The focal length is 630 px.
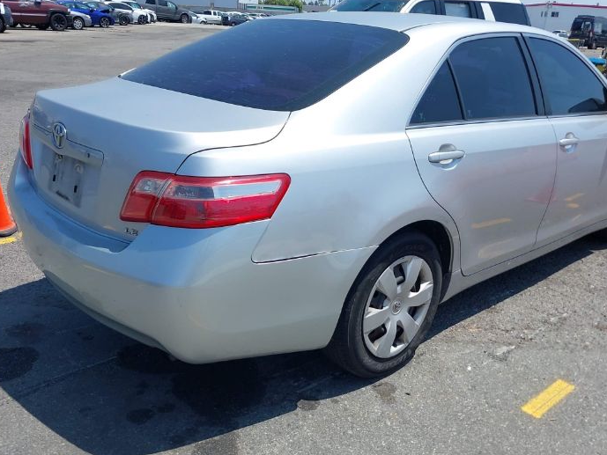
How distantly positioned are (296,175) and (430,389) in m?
1.38

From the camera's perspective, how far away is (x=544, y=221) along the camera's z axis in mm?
3941

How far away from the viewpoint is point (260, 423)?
2851 millimetres

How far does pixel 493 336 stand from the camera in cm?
375

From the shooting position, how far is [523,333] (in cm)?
381

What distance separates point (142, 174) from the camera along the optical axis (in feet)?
8.10

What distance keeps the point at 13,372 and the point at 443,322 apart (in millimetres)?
2446

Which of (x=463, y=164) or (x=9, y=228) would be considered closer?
(x=463, y=164)

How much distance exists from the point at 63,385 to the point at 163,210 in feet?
4.00

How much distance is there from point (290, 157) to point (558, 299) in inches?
103

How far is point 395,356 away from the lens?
324cm

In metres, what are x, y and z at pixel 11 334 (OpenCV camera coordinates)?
(-1.62, 0.60, 3.49)

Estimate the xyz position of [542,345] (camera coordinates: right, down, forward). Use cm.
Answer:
(140, 69, 368)

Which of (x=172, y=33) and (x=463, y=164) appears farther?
(x=172, y=33)

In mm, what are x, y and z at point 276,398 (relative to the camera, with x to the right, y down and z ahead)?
(-133, 830, 3052)

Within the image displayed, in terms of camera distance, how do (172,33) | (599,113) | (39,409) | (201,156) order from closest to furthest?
(201,156), (39,409), (599,113), (172,33)

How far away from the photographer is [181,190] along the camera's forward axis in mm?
2387

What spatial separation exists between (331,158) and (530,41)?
2.02 m

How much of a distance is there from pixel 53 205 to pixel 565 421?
103 inches

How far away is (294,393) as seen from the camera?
122 inches

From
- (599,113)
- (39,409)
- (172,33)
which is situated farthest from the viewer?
(172,33)

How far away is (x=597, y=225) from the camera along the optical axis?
15.5 ft

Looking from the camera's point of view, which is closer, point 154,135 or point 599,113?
point 154,135
